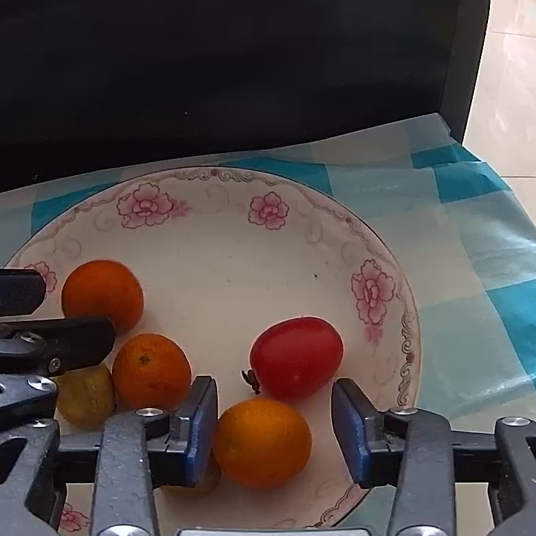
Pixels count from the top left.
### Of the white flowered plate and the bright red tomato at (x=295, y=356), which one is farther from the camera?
The white flowered plate.

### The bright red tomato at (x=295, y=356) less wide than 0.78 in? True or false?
False.

